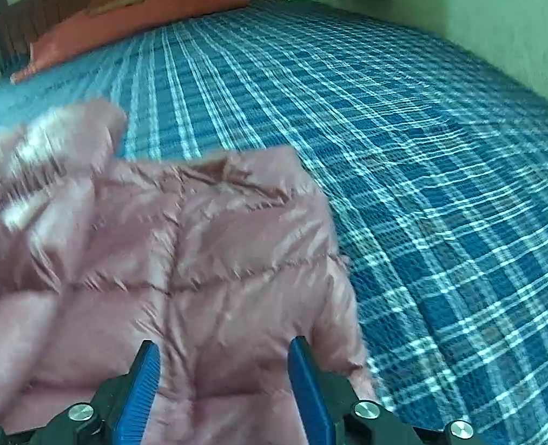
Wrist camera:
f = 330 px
[request] Tell me how far into the scene the plaid bed at (464, 174) sits, measured from the camera.
[reply] approx. 10.7 inches
[request] The surface at (8, 41) is how far from the camera?
[reply] approx. 42.6 inches
[request] Please tell me whether the surface at (144, 323) or the surface at (115, 196) is farther from the camera.
[reply] the surface at (115, 196)
[request] Which one is less deep in the scene, the pink puffer jacket at (123, 282) or the surface at (51, 42)?
[reply] the pink puffer jacket at (123, 282)
[request] Depth check: which is nearer the camera, the surface at (64, 55) or the surface at (275, 331)?
[reply] the surface at (275, 331)
